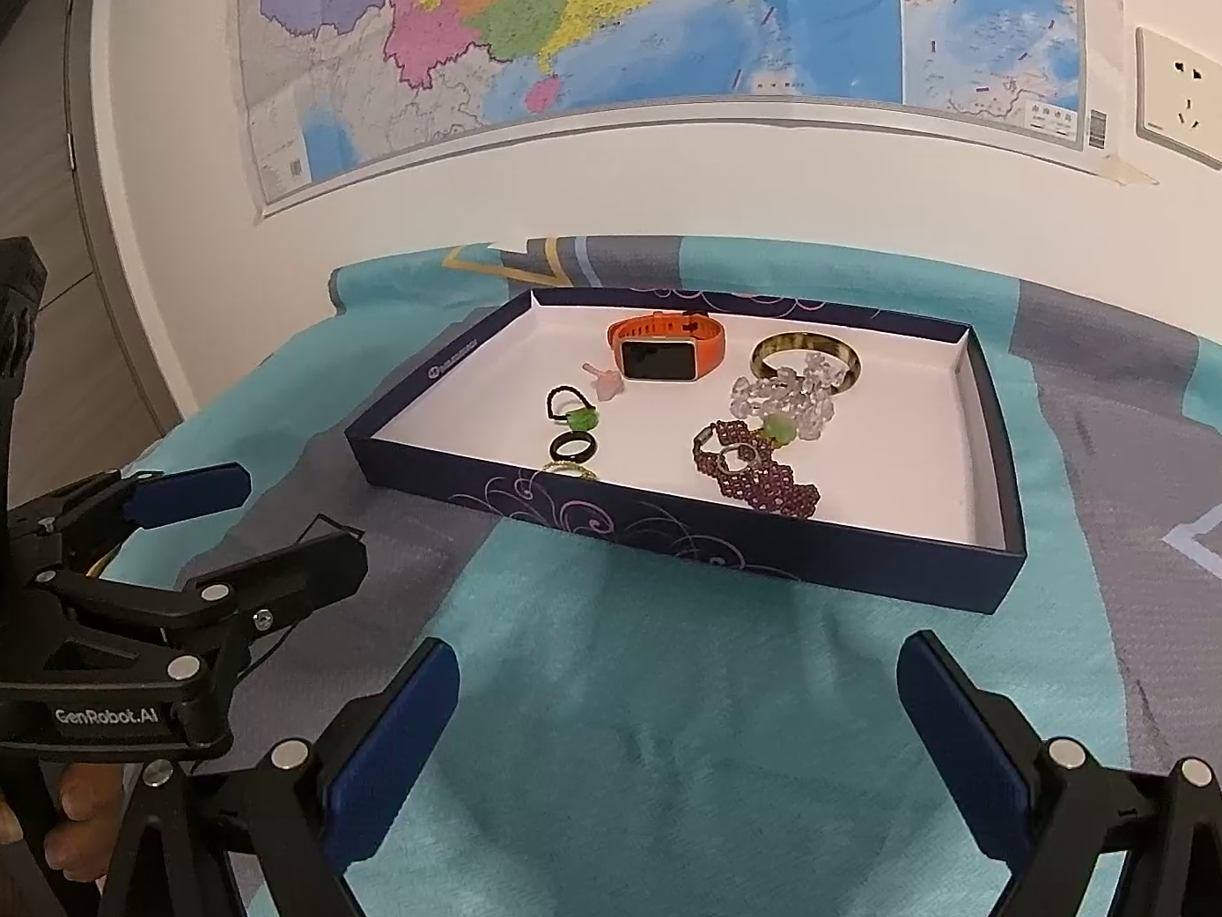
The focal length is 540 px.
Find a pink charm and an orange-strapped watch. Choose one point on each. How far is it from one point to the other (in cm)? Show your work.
Pink charm: pixel (609, 385), depth ≈ 28.4 cm
Orange-strapped watch: pixel (663, 344), depth ≈ 28.2 cm
Difference in the image plane ≈ 3.6 cm
Depth difference = 28.4 − 28.2 = 0.2 cm
Straight-line distance = √(difference in the image plane² + depth difference²) = √(3.6² + 0.2²) = 3.6 cm
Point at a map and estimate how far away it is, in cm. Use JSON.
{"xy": [536, 39], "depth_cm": 31.1}
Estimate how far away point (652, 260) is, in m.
0.39
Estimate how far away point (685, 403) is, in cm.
27.7
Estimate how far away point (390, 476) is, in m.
0.24
